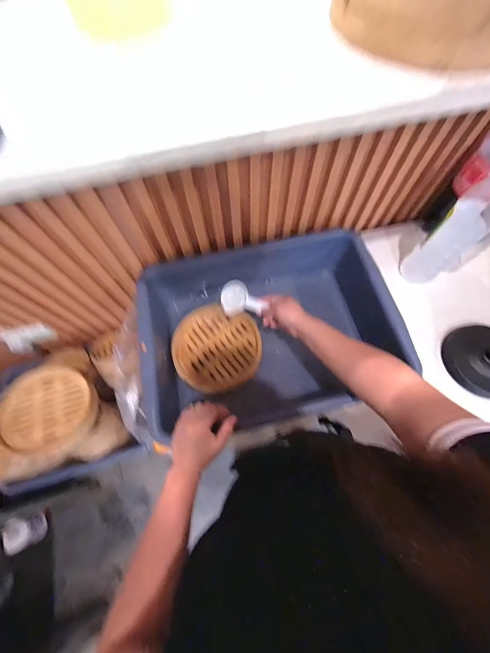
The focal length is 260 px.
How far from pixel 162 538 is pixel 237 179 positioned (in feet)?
1.85

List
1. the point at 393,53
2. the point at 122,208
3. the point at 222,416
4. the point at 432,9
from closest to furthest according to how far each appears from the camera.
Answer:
the point at 432,9 < the point at 393,53 < the point at 222,416 < the point at 122,208

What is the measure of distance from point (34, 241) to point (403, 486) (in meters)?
0.70

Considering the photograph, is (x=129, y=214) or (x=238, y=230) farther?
(x=238, y=230)

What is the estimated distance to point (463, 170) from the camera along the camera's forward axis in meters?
0.53

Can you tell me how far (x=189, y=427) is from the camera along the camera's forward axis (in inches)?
15.81

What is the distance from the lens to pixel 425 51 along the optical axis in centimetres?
21.3

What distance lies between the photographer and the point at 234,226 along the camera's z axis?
1.872 feet

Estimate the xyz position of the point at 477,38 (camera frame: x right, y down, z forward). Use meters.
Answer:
(0.184, -0.228, 0.204)

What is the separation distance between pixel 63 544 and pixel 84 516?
0.10 meters

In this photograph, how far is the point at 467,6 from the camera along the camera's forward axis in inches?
7.41

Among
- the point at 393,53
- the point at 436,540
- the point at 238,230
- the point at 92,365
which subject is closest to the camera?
the point at 393,53

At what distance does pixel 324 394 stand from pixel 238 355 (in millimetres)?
224

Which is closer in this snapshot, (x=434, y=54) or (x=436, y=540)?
(x=434, y=54)

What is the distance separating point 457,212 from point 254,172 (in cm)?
37.2

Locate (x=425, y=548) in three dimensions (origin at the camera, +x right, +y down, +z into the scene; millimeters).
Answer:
(202, 249, 289)

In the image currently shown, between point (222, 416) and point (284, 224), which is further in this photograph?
point (284, 224)

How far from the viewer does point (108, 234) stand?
1.663 ft

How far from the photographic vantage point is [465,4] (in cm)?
18.8

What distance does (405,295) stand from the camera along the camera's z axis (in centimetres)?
63.6

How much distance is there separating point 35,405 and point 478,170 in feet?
3.64

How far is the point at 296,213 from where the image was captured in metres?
0.58

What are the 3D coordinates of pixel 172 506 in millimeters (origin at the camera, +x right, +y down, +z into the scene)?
(-101, 251, 358)
